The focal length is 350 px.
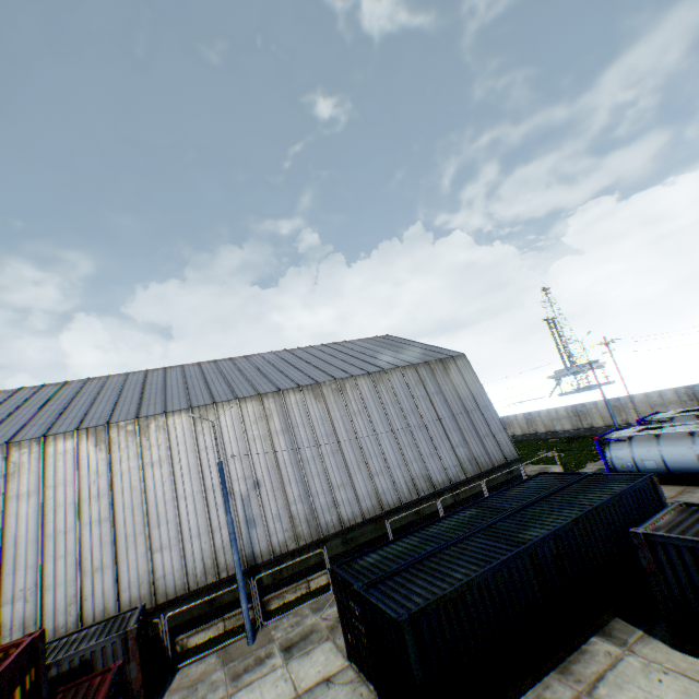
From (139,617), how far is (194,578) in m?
4.67

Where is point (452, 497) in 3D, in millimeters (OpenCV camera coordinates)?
(7300, 10467, 24719)

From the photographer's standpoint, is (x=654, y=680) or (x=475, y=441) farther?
(x=475, y=441)

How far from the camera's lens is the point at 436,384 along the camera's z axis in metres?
29.2

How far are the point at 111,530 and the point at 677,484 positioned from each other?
30.7 m

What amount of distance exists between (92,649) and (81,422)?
1240 cm

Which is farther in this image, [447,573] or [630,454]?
[630,454]

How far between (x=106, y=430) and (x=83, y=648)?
35.7 feet

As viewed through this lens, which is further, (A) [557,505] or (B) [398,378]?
(B) [398,378]

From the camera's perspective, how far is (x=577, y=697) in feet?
28.5

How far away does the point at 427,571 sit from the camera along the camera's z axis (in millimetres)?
10859

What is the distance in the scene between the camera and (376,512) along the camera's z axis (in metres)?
22.3

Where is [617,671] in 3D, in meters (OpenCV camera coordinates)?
(6.98, 8.37, 9.09)

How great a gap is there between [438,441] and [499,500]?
10634 millimetres

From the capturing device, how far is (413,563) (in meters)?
11.6

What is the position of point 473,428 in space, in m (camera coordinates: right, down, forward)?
(9.98, 6.38, 28.14)

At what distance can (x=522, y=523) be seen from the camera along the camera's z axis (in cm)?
1258

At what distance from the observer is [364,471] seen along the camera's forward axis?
2347 cm

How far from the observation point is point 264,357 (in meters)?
34.0

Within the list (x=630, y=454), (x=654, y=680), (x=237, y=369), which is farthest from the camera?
(x=237, y=369)

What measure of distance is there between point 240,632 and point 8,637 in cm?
959

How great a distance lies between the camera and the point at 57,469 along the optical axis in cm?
1827

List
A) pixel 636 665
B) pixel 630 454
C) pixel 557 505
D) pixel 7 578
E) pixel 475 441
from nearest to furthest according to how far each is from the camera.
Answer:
1. pixel 636 665
2. pixel 557 505
3. pixel 7 578
4. pixel 630 454
5. pixel 475 441
